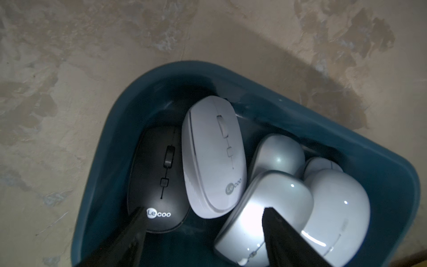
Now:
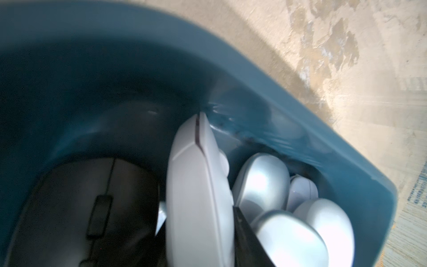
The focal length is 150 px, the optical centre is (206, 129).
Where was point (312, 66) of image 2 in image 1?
[329, 58]
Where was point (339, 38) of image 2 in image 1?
[362, 27]
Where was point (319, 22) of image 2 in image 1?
[333, 19]
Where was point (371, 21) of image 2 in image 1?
[409, 0]
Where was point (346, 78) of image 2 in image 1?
[378, 63]
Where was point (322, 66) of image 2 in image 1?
[342, 56]
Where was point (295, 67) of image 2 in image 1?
[309, 62]
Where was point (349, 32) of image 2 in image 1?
[376, 18]
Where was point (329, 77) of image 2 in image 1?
[354, 65]
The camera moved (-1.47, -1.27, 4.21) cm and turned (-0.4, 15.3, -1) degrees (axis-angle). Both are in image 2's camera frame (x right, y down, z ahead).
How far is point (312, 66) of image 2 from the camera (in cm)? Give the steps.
Same point in image 1: (329, 58)
Lens distortion: small
With the camera's turn undone = (329, 58) rotated by (0.4, -15.3, 1) degrees = (274, 69)
Shift in x = 274 - 312 = -38 px
Pixels from centre = 274 - 206 = 68 px
Depth = (focal length * move right - pixels from centre * move ahead) / shift = (150 * (-1.47) - 68 * 4.21) / (-38) = (-220.5 - 286.28) / (-38) = -506.78 / (-38) = 13.3 cm
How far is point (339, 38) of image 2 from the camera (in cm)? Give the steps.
Same point in image 1: (362, 27)
Lens distortion: small, but non-square pixels can throw off triangulation
Depth by eye: about 14.3 cm
